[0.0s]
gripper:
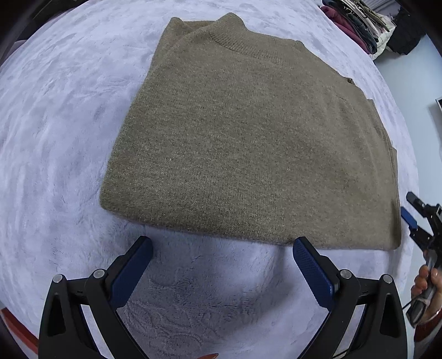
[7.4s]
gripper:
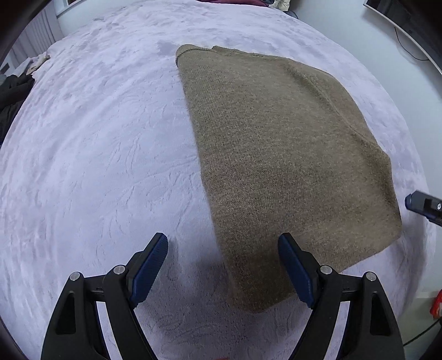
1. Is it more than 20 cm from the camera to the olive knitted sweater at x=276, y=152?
Nope
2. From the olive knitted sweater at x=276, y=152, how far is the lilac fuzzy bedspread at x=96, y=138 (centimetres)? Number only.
21.7
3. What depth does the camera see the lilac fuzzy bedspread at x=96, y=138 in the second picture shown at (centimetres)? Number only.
17.4
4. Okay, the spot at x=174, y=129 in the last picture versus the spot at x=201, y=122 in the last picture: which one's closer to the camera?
spot at x=201, y=122 in the last picture
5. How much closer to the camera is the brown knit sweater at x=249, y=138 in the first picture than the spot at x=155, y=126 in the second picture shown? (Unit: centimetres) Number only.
4.8
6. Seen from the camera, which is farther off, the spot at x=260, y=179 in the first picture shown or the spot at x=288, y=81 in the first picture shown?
spot at x=288, y=81 in the first picture shown
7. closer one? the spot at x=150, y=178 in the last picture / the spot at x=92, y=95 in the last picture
spot at x=150, y=178 in the last picture
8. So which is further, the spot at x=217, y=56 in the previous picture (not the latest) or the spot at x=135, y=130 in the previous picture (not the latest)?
spot at x=217, y=56 in the previous picture (not the latest)
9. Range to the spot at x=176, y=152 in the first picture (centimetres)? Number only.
11.4
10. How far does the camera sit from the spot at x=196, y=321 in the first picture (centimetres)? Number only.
10.4
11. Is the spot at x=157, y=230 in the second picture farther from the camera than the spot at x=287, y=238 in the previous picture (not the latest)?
Yep
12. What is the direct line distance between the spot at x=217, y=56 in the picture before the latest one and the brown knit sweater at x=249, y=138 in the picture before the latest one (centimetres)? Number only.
10.1
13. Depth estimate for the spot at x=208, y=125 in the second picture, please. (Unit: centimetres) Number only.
14.5
